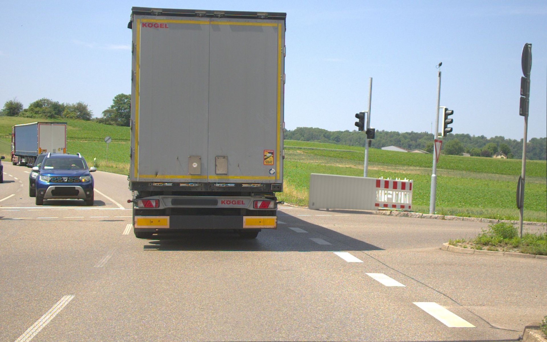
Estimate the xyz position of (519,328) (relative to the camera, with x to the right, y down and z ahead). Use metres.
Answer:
(2.32, 1.50, 9.14)

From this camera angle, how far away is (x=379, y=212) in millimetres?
29795

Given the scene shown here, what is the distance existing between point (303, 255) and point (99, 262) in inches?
137

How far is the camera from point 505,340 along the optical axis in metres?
8.50

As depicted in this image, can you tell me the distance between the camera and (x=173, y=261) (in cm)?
1511

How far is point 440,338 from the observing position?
8.59 m

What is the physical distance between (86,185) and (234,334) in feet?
73.1

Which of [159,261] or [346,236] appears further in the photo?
[346,236]

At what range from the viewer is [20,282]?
1215 cm

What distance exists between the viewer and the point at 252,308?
10157mm

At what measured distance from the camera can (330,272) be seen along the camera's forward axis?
541 inches

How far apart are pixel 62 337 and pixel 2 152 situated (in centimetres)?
4798

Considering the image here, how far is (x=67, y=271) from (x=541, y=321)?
668cm

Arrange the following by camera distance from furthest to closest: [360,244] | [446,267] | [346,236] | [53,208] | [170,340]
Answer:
[53,208]
[346,236]
[360,244]
[446,267]
[170,340]

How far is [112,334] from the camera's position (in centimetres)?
868

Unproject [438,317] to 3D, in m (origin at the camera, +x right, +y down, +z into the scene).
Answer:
(1.66, 1.48, 9.68)

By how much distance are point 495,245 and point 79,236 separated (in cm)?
806

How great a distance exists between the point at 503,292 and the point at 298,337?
4131 millimetres

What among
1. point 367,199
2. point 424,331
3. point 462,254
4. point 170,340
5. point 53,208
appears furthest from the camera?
point 367,199

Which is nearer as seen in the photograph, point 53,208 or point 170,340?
point 170,340

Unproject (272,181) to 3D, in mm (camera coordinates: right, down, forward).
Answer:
(7, 217, 15730)

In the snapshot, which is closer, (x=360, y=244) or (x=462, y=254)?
(x=462, y=254)

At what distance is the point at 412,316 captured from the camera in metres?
9.85
